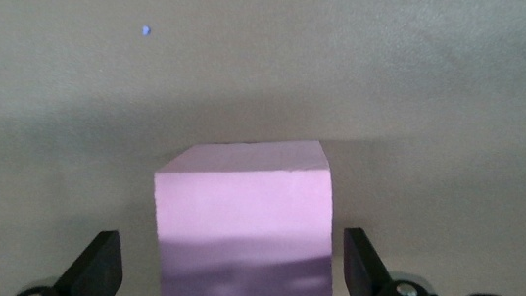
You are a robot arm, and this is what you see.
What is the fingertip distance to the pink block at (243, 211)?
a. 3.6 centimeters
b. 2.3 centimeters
a. 3.6 centimeters

